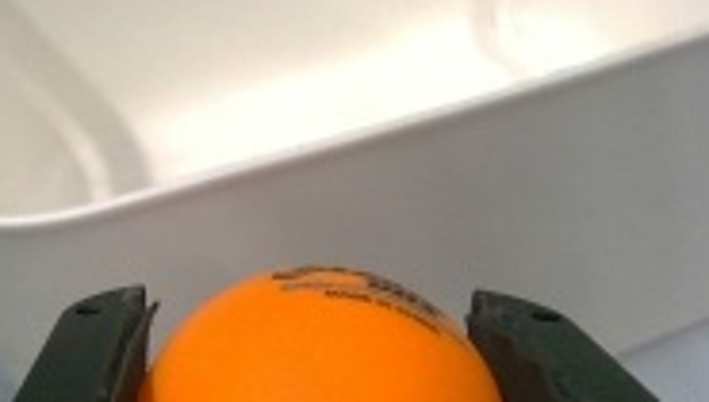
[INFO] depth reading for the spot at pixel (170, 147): 32.4 centimetres
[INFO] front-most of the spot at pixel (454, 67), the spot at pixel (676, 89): The spot at pixel (676, 89)
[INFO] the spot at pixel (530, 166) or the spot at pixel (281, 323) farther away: The spot at pixel (530, 166)
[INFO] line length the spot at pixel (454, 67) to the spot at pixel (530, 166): 20.5 centimetres
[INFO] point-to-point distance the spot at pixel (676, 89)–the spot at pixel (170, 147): 20.9 centimetres
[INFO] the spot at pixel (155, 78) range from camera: 32.0 centimetres
